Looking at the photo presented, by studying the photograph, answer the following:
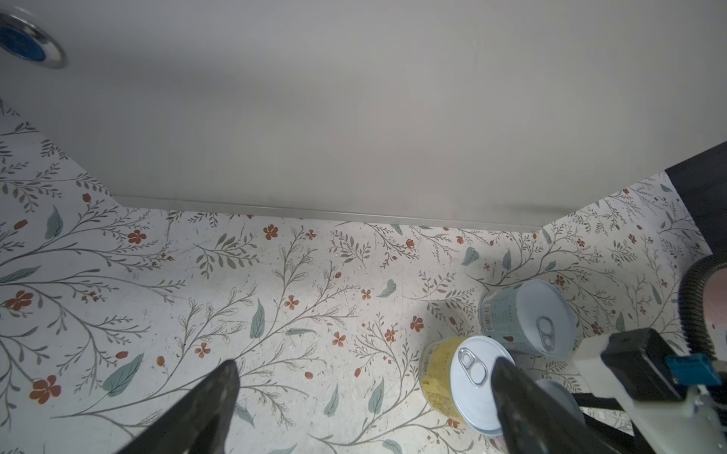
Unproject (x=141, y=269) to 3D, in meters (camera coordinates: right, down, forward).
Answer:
(-0.218, 0.039, 0.250)

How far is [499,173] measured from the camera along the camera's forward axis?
24.5cm

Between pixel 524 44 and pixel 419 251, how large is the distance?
0.236 metres

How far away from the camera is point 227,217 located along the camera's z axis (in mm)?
290

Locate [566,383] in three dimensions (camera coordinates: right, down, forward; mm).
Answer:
(256, 185, 322)

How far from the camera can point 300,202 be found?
281 mm

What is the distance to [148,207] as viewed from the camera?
269 mm

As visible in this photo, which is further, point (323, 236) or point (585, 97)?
point (323, 236)

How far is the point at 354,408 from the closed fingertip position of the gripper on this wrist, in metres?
0.198

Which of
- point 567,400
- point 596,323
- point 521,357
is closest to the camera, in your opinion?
point 567,400

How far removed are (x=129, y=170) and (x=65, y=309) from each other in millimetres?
129

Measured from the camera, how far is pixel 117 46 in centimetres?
12.7

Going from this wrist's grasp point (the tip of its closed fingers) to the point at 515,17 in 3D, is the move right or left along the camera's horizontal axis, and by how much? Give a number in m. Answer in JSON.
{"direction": "right", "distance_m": 0.074}

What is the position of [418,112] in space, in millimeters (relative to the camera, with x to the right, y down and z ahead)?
(37, -72, 174)

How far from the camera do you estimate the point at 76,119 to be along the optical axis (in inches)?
6.52

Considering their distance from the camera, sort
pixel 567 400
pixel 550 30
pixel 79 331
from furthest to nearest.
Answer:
pixel 567 400 > pixel 79 331 > pixel 550 30

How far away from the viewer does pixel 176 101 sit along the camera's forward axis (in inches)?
6.20

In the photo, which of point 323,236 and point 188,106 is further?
point 323,236

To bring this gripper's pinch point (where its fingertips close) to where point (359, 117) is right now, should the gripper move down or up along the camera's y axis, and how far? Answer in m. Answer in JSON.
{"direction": "up", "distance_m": 0.121}

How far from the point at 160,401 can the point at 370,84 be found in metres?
0.291

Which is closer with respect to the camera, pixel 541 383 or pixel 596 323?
pixel 541 383

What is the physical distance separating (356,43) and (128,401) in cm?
30.8

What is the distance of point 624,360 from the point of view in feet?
0.533

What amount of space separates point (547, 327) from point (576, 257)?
0.655 feet

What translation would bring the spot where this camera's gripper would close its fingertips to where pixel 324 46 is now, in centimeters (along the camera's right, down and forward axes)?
(-2.0, -13.8, 3.8)

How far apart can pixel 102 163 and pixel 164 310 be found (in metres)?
0.130

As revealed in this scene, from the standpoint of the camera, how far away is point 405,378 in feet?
0.902
